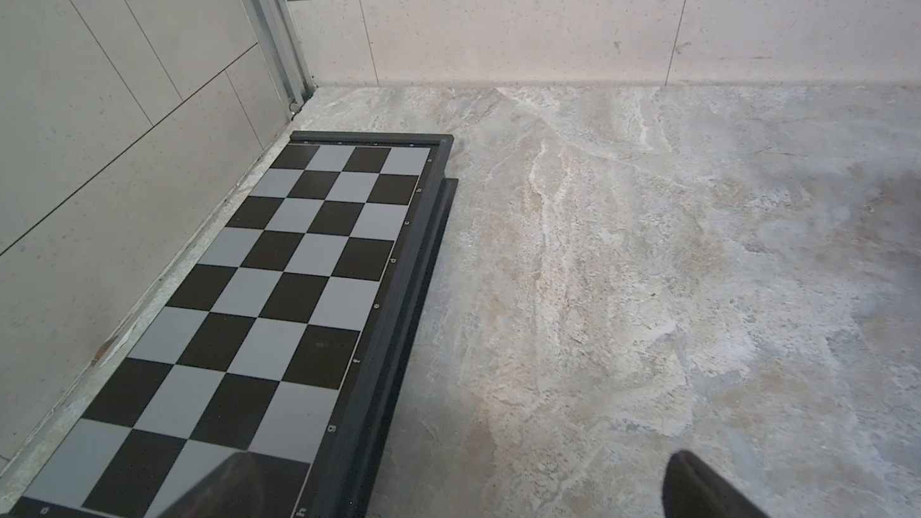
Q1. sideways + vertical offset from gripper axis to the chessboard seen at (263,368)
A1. 8.8 cm to the left, then 4.9 cm down.

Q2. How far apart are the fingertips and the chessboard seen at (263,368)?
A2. 12.5 cm.

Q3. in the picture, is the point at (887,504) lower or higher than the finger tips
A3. Lower.

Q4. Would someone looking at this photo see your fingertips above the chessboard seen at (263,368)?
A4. No.

